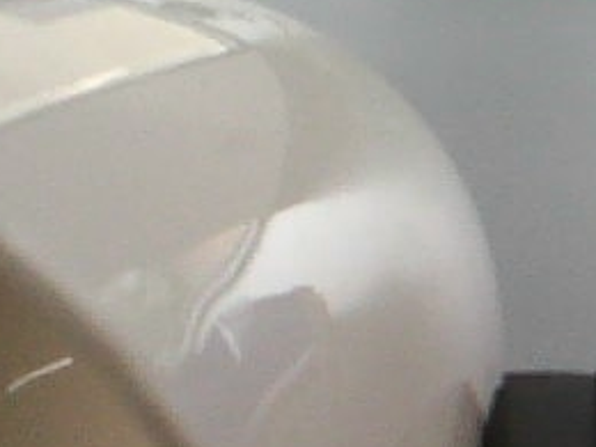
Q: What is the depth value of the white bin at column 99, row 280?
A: I'd say 7.7 centimetres.
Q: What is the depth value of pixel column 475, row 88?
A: I'd say 108.4 centimetres.
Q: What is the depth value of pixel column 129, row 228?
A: I'd say 8.2 centimetres.
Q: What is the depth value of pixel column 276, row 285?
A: I'd say 8.6 centimetres.
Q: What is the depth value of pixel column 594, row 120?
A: I'd say 105.7 centimetres.
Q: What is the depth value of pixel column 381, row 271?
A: I'd say 9.8 centimetres.
